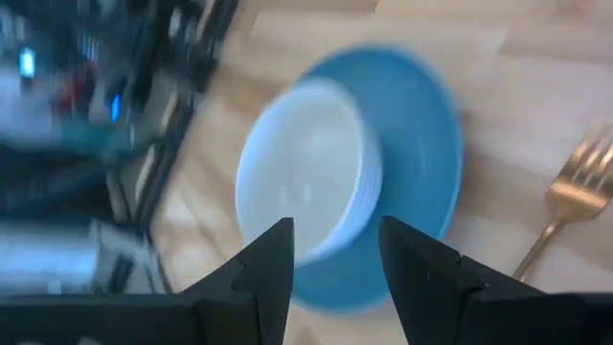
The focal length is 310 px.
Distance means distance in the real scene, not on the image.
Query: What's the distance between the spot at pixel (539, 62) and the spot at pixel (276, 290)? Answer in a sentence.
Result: In the real scene, the spot at pixel (539, 62) and the spot at pixel (276, 290) are separated by 243 mm, point to point.
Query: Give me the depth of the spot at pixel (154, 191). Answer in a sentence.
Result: The spot at pixel (154, 191) appears at a camera distance of 662 mm.
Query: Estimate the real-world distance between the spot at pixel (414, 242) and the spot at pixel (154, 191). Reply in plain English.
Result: Straight-line distance, the spot at pixel (414, 242) to the spot at pixel (154, 191): 680 mm.
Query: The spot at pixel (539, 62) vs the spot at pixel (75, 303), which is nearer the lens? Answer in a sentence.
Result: The nearer to the camera, of the spot at pixel (539, 62) and the spot at pixel (75, 303), is the spot at pixel (75, 303).
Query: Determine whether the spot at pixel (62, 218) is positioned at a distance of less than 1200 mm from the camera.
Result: yes
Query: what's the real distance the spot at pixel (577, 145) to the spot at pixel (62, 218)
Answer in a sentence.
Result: A straight line from the spot at pixel (577, 145) to the spot at pixel (62, 218) would be 719 mm long.
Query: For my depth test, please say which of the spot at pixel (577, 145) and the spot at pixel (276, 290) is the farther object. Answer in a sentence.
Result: Comparing the spot at pixel (276, 290) and the spot at pixel (577, 145), the more distant object is the spot at pixel (577, 145).
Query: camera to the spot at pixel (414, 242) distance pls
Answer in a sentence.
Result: The spot at pixel (414, 242) lies at roughly 82 mm from the camera.
